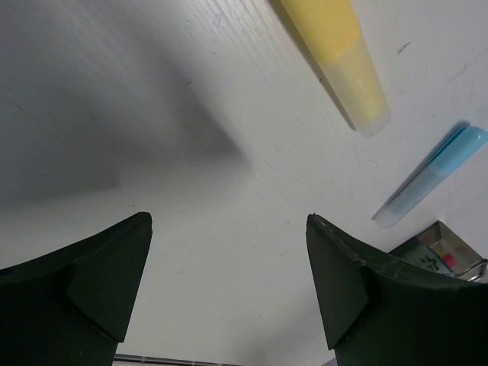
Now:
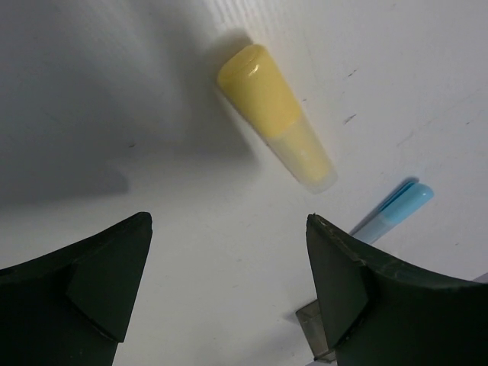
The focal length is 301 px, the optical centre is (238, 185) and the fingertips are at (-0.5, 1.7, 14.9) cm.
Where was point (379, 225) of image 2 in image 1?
[430, 177]
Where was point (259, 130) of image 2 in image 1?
[315, 52]
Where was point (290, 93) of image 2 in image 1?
[349, 7]
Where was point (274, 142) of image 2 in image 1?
[329, 69]
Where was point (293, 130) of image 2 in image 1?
[351, 52]
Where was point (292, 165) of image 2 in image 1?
[346, 99]
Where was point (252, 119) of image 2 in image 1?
[307, 38]
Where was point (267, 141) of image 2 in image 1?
[321, 69]
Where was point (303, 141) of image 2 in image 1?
[360, 66]
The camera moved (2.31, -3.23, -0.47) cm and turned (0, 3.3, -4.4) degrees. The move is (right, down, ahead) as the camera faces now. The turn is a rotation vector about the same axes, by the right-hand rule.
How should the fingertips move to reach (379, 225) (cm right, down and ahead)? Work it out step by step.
Match in image 1: (430, 177)
Lens distortion: small
Corrected for the turn = (430, 177) rotated by (0, -3.3, 4.4) degrees = (407, 191)
Disparity in y = 191 - 225 = -34 px
Pixels from centre = 191 - 185 = 6 px
Depth = (focal length * move down - pixels from centre * move ahead) / disparity = (301 * (-3.23) - 6 * (-0.47)) / (-34) = (-972.23 - (-2.82)) / (-34) = -969.41 / (-34) = 28.5 cm
Right of the camera ≈ 13.5 cm
Down from the camera ≈ 3.8 cm
Offset = (right, down, depth) - fingertips = (13.5, 3.8, 28.5) - (-0.5, 1.7, 14.9) = (14.0, 2.1, 13.6) cm
Between the fingers? no
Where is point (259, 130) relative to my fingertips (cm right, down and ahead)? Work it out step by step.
Match in image 1: (315, 52)
Lens distortion: small
Corrected for the turn = (315, 52) rotated by (0, -3.3, 4.4) degrees = (307, 59)
Disparity in y = 59 - 130 = -71 px
Pixels from centre = 59 - 185 = -126 px
Depth = (focal length * move down - pixels from centre * move ahead) / disparity = (301 * (-3.23) - (-126) * (-0.47)) / (-71) = (-972.23 - 59.22) / (-71) = -1031.45 / (-71) = 14.5 cm
Right of the camera = (x - centre x) * depth / focal length = (259 - 238) * 14.5 / 301 = 1.0 cm
Down from the camera = (y - centre y) * depth / focal length = (130 - 185) * 14.5 / 301 = -2.6 cm
Offset = (right, down, depth) - fingertips = (1.0, -2.6, 14.5) - (-0.5, 1.7, 14.9) = (1.5, -4.3, -0.4) cm
Between the fingers? no
